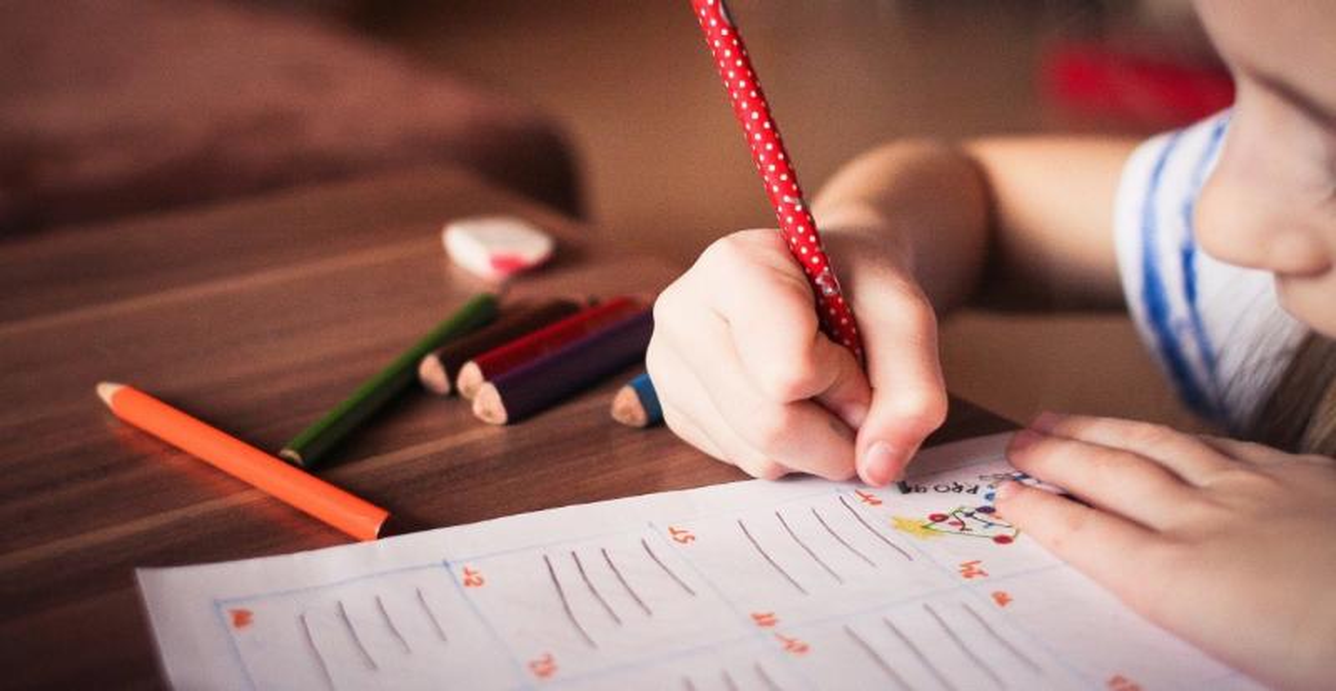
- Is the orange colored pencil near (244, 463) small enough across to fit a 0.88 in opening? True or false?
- true
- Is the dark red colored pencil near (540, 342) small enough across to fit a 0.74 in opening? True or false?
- true
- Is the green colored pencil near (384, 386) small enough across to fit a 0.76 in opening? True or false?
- true
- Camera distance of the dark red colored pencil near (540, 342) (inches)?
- 22.8 in
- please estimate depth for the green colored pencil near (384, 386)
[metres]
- 0.564 m
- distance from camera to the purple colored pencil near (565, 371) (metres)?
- 0.569 m
